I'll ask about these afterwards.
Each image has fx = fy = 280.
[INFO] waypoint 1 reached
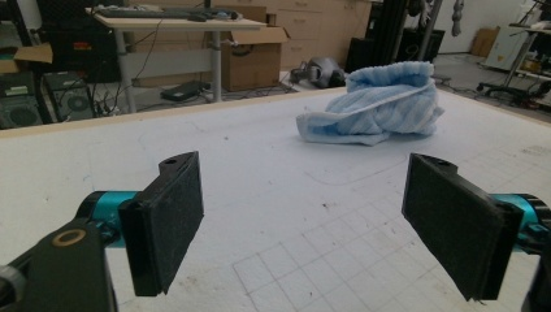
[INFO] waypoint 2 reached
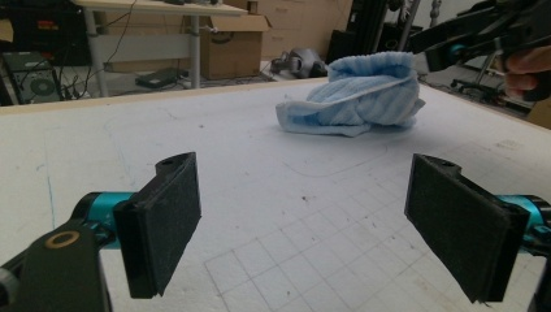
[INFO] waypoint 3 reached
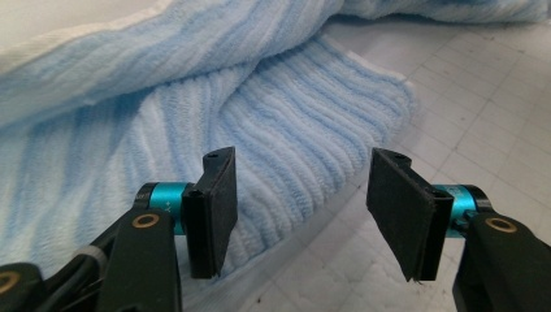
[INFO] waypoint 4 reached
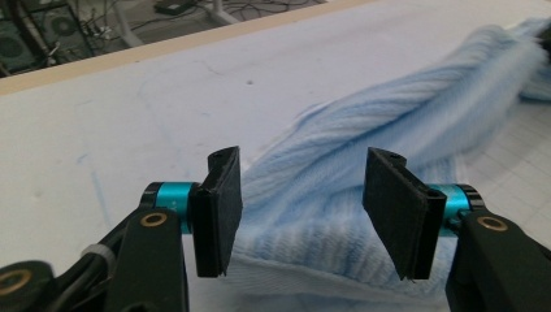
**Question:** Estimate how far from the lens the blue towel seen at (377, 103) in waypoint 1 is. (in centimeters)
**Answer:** 33.9 cm

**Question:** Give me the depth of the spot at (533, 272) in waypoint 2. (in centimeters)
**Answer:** 20.1 cm

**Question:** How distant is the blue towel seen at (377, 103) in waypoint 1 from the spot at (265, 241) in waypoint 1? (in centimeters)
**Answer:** 22.3 cm

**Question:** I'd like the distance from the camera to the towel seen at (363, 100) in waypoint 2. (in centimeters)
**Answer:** 34.2 cm

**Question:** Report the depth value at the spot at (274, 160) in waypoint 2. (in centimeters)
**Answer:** 28.4 cm

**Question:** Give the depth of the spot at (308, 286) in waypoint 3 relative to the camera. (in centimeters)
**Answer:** 10.8 cm

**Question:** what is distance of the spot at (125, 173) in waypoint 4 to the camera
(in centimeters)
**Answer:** 19.0 cm

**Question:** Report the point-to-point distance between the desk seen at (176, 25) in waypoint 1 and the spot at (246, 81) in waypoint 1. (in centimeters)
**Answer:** 101.6 cm

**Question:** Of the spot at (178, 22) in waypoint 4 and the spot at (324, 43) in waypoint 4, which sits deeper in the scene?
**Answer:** The spot at (178, 22) in waypoint 4

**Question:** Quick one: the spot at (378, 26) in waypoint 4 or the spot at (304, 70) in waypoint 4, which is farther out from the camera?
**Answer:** The spot at (378, 26) in waypoint 4

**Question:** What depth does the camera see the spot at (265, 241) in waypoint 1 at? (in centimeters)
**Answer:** 20.9 cm

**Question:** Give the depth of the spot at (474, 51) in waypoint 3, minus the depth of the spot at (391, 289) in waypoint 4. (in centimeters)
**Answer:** 8.8 cm

